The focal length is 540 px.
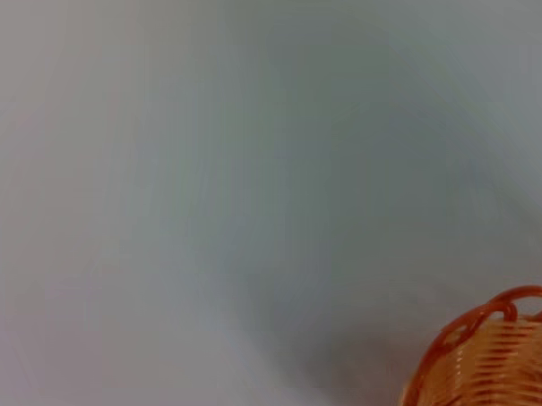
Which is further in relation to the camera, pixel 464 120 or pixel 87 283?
pixel 464 120

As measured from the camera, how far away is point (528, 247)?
0.239 meters

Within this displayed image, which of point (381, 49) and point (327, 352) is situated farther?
point (381, 49)

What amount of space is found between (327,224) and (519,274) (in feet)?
0.277

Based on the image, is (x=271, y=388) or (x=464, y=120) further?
(x=464, y=120)

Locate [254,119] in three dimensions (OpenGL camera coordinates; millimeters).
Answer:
(-7, 37, -241)

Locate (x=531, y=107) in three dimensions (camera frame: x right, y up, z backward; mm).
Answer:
(123, 45, -260)

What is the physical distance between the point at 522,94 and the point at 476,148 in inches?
1.53

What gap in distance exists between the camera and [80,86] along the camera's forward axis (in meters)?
0.237

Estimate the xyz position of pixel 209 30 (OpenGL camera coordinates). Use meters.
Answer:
(-0.028, 0.079, -0.252)

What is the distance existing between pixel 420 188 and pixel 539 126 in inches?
2.69

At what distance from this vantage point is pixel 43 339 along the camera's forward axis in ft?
0.673

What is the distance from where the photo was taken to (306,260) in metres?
0.225

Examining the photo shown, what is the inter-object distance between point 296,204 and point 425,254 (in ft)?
0.192

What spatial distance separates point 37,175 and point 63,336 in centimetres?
6.6

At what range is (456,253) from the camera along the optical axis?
0.768 feet

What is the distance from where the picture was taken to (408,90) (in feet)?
0.836

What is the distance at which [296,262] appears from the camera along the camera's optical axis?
225mm

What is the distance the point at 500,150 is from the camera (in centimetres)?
25.1

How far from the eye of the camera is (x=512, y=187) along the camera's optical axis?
0.809ft

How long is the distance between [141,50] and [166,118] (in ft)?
0.114
